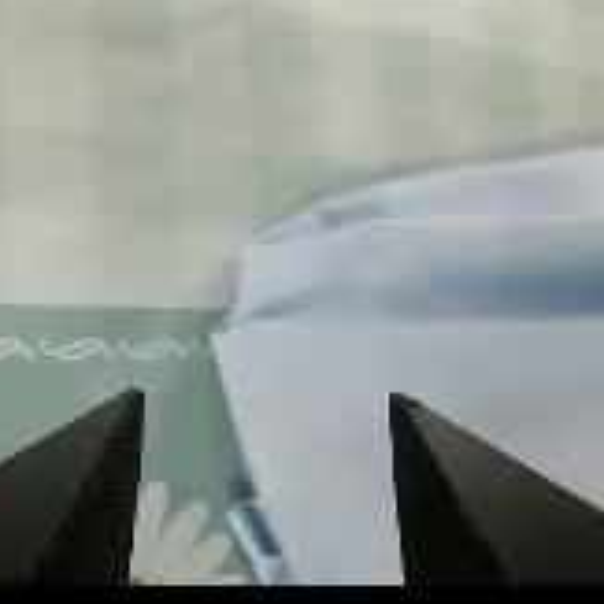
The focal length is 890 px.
**Question:** Not the pixel distance, the real one: how far is the spot at pixel (16, 405) from the spot at pixel (505, 16)?
1) 0.361 metres
2) 0.169 metres
3) 0.037 metres
4) 0.079 metres
**Answer:** 1

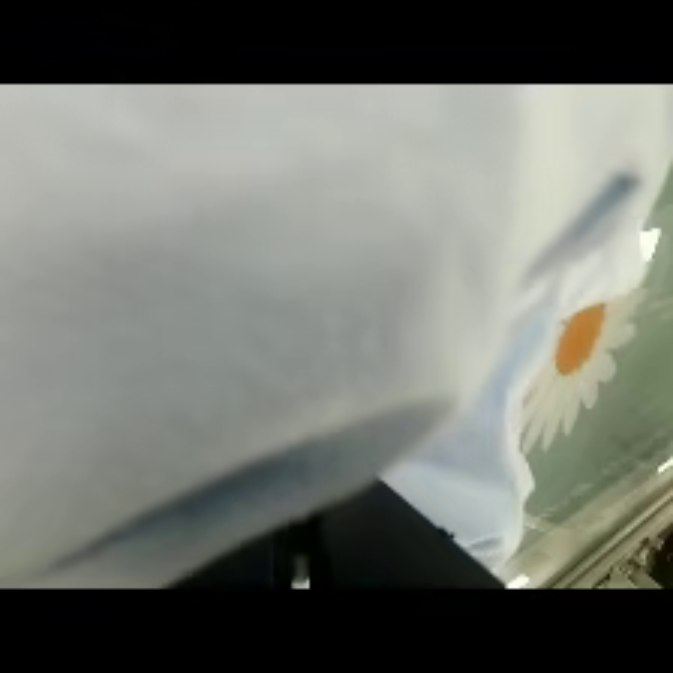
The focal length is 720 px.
**Question:** Not the pixel distance, the real one: how far is the spot at pixel (641, 238) from the spot at pixel (614, 542)?
1) 0.989 metres
2) 0.254 metres
3) 0.501 metres
**Answer:** 2

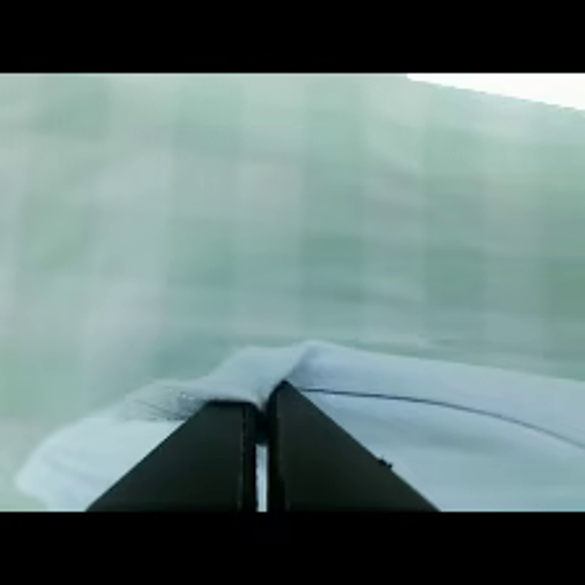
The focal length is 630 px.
**Question:** Not the pixel distance, the real one: how far is the spot at pixel (288, 147) from the spot at pixel (500, 304)?
1) 0.326 metres
2) 0.038 metres
3) 0.160 metres
4) 0.078 metres
**Answer:** 3

